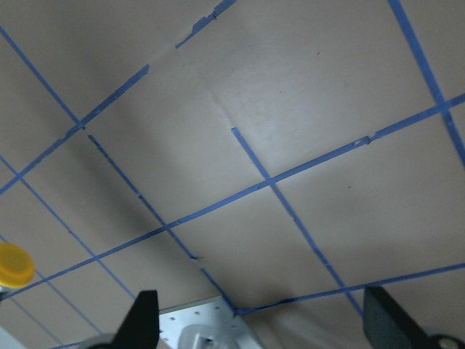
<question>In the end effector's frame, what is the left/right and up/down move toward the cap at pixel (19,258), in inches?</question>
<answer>left 9; down 2</answer>
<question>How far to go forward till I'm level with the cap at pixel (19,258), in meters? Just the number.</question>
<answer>0.18</answer>
